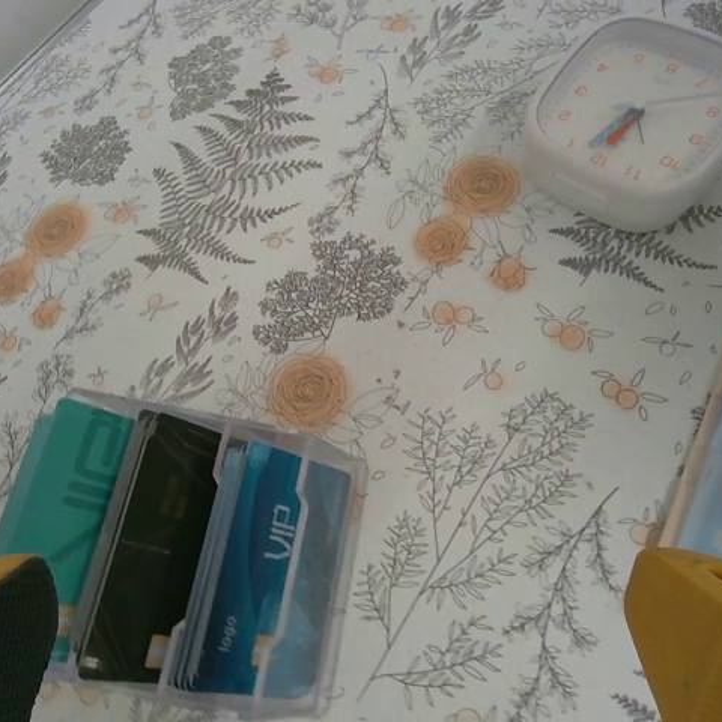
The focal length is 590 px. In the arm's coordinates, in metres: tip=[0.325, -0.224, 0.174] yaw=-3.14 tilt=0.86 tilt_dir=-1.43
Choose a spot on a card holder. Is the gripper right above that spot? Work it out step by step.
Card holder: at (294, 627)
Where the gripper would land: (406, 600)
Error right in the image ≈ -0.043 m
Error up in the image ≈ -0.010 m
Image right, in the arm's axes = (cos(yaw), sin(yaw)) = (cos(-3.14), sin(-3.14)) = (-1.000, -0.002)
Image up, in the arm's axes = (-sin(yaw), cos(yaw)) = (0.002, -1.000)
Move = error right × image right + error up × image up = -0.043 × (-1.000, -0.002) + (-0.010) × (0.002, -1.000) = (0.043, 0.010) m
New position = tip + move = (0.325, -0.224) + (0.043, 0.010) = (0.368, -0.214) m
Distance to move = √(0.043² + 0.010²) = 0.044 m
Lined up (within 0.02 m)? 0.044 ≥ 0.02, so no
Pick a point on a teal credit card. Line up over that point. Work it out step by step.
Teal credit card: at (53, 518)
Where the gripper would land: (406, 600)
Error right in the image ≈ -0.126 m
Error up in the image ≈ 0.029 m
Image right, in the arm's axes = (cos(yaw), sin(yaw)) = (cos(-3.14), sin(-3.14)) = (-1.000, -0.002)
Image up, in the arm's axes = (-sin(yaw), cos(yaw)) = (0.002, -1.000)
Move = error right × image right + error up × image up = -0.126 × (-1.000, -0.002) + 0.029 × (0.002, -1.000) = (0.126, -0.029) m
New position = tip + move = (0.325, -0.224) + (0.126, -0.029) = (0.451, -0.253) m
Distance to move = √(0.126² + (-0.029)²) = 0.129 m
Already lined up (within 0.02 m)? 0.129 ≥ 0.02, so no
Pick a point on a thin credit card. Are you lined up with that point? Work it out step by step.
Thin credit card: at (149, 575)
Where the gripper would land: (406, 600)
Error right in the image ≈ -0.090 m
Error up in the image ≈ 0.008 m
Image right, in the arm's axes = (cos(yaw), sin(yaw)) = (cos(-3.14), sin(-3.14)) = (-1.000, -0.002)
Image up, in the arm's axes = (-sin(yaw), cos(yaw)) = (0.002, -1.000)
Move = error right × image right + error up × image up = -0.090 × (-1.000, -0.002) + 0.008 × (0.002, -1.000) = (0.090, -0.008) m
New position = tip + move = (0.325, -0.224) + (0.090, -0.008) = (0.415, -0.232) m
Distance to move = √(0.090² + (-0.008)²) = 0.090 m
Lined up (within 0.02 m)? 0.090 ≥ 0.02, so no
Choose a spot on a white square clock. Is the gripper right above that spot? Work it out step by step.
White square clock: at (644, 113)
Where the gripper would land: (406, 600)
Error right in the image ≈ 0.129 m
Error up in the image ≈ 0.214 m
Image right, in the arm's axes = (cos(yaw), sin(yaw)) = (cos(-3.14), sin(-3.14)) = (-1.000, -0.002)
Image up, in the arm's axes = (-sin(yaw), cos(yaw)) = (0.002, -1.000)
Move = error right × image right + error up × image up = 0.129 × (-1.000, -0.002) + 0.214 × (0.002, -1.000) = (-0.129, -0.214) m
New position = tip + move = (0.325, -0.224) + (-0.129, -0.214) = (0.196, -0.438) m
Distance to move = √((-0.129)² + (-0.214)²) = 0.250 m
Lined up (within 0.02 m)? 0.250 ≥ 0.02, so no
